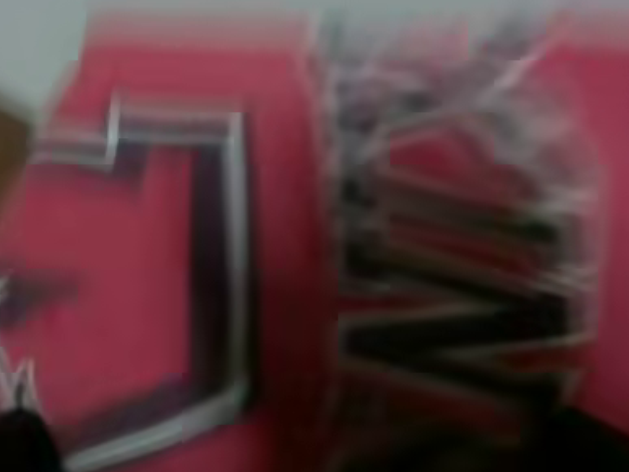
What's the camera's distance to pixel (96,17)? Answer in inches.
10.8

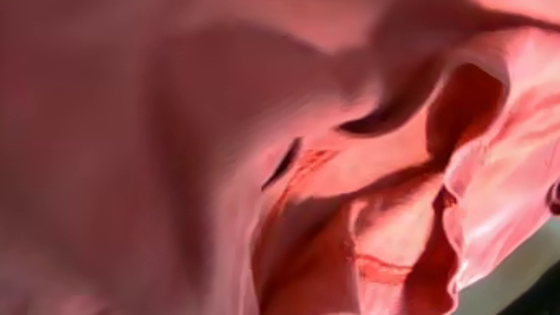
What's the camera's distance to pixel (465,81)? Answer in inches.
4.5

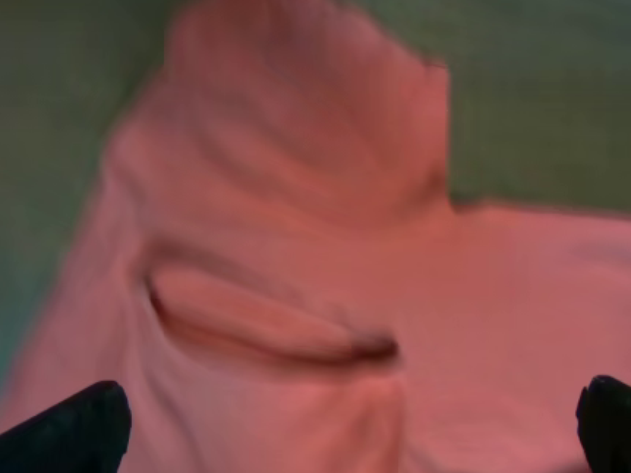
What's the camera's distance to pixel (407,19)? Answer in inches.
13.6

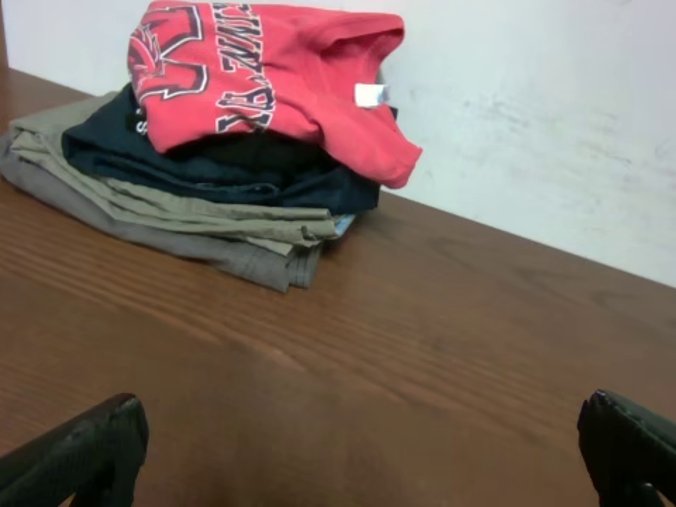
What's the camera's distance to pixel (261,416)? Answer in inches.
11.2

